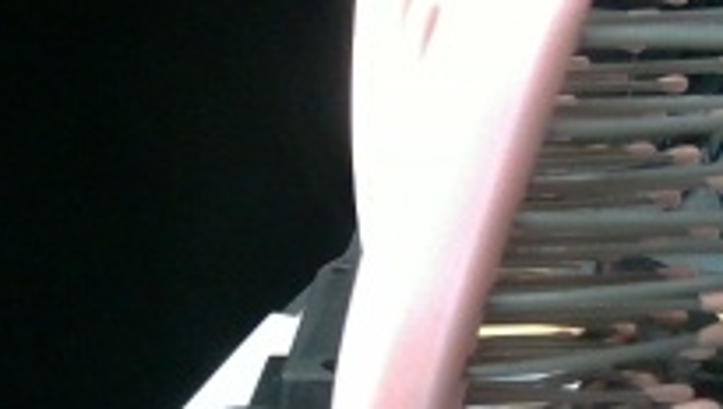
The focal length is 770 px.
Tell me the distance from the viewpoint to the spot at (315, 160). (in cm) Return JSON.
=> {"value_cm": 148.1}
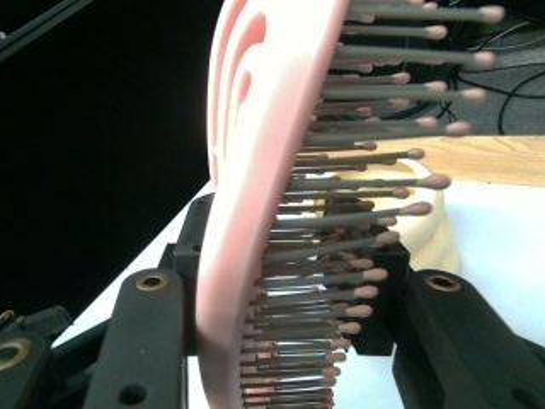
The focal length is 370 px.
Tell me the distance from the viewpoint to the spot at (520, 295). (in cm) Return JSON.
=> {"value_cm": 28.1}
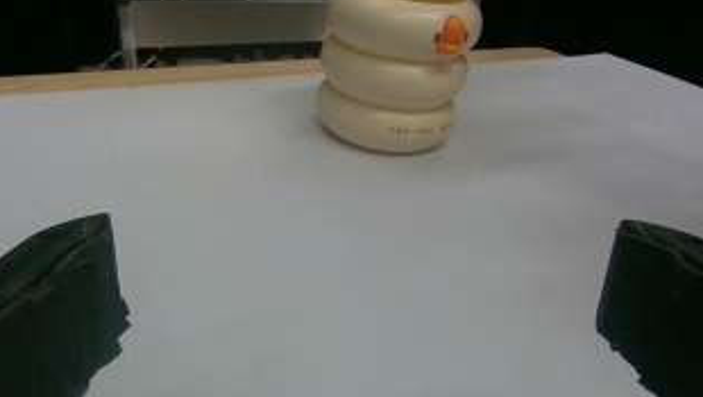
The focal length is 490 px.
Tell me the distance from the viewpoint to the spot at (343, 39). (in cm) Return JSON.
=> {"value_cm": 32.1}
